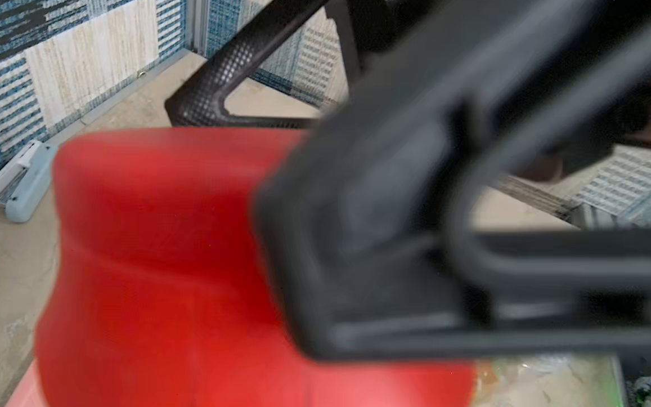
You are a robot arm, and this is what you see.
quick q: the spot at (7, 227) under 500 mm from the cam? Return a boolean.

True

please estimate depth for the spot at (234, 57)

The camera is 95 mm from the spot at (234, 57).

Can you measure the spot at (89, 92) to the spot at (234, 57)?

About 551 mm apart.

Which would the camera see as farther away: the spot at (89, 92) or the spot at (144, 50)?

The spot at (144, 50).

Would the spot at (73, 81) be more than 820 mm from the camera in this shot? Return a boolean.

False

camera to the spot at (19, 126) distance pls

422 mm or so.

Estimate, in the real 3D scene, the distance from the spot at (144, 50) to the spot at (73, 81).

They're about 151 mm apart.

